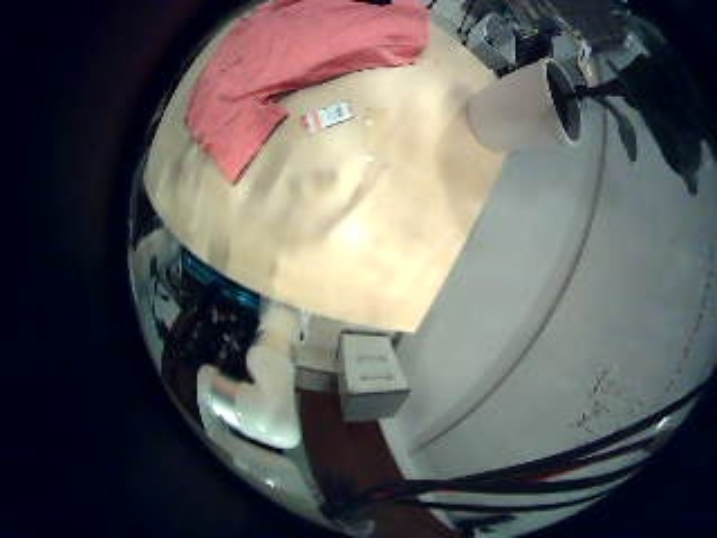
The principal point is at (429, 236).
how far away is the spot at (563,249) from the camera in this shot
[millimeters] Approximately 591 mm.
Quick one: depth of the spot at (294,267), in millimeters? 272 mm from the camera.
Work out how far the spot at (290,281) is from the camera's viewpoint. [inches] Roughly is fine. 11 in, roughly.
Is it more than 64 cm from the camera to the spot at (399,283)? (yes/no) No.
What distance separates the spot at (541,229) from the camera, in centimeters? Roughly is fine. Close to 70 cm.
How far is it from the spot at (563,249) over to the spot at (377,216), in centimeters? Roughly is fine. Somewhere around 72 cm.
